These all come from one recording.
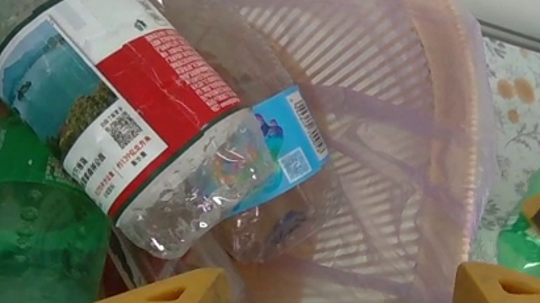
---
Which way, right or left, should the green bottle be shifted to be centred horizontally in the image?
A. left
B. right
B
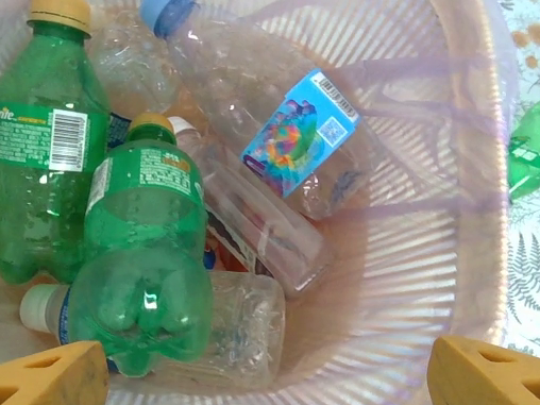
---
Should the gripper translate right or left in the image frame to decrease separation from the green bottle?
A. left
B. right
A
